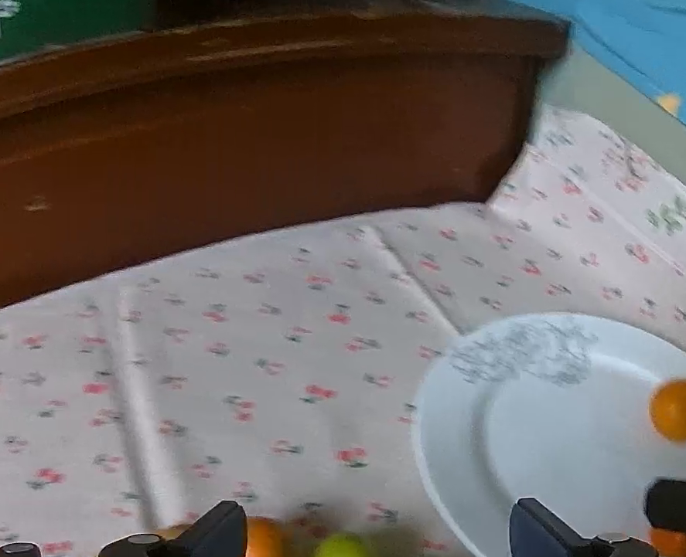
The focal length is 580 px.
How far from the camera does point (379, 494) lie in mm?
262

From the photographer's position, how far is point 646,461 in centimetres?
26.8

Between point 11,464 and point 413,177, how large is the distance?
35.6cm

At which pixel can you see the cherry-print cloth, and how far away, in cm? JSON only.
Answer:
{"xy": [108, 378], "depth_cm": 31.9}

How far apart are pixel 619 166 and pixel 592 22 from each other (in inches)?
4.61

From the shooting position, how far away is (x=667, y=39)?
1.071 feet

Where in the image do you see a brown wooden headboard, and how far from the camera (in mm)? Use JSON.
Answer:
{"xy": [224, 147], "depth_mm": 388}

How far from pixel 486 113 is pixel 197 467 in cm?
34.8

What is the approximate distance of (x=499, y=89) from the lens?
17.36 inches

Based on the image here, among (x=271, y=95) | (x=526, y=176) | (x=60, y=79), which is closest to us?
(x=60, y=79)

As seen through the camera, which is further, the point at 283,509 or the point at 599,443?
the point at 599,443

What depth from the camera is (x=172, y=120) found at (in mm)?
360

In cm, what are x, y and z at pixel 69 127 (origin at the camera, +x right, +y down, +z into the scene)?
(-17.4, -10.2, 33.4)

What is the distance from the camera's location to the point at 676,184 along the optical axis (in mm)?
344

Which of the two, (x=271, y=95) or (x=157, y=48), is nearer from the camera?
(x=157, y=48)

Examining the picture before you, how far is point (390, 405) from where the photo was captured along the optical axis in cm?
30.8

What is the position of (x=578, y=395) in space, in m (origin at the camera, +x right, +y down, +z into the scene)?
(0.136, 0.065, 0.309)

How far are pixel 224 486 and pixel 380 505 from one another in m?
0.077

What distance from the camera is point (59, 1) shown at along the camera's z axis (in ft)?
0.926
